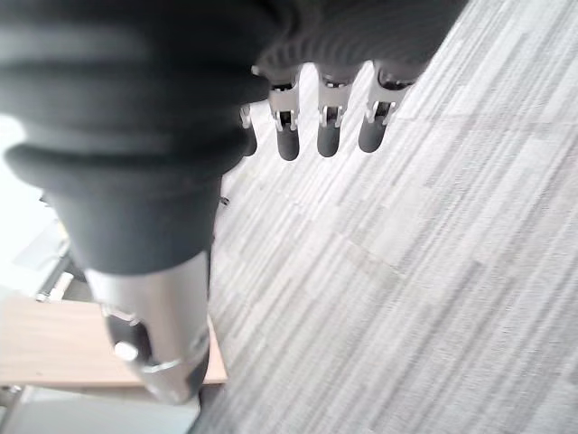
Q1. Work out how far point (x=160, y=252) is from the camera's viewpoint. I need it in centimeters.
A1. 6.9 centimeters

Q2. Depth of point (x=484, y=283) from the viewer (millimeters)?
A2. 557 millimeters

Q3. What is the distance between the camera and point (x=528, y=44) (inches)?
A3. 26.6 inches

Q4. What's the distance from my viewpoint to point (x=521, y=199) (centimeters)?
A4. 56.5 centimeters

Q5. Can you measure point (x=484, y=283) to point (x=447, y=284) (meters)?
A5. 0.067 meters

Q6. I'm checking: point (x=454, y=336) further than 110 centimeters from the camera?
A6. No

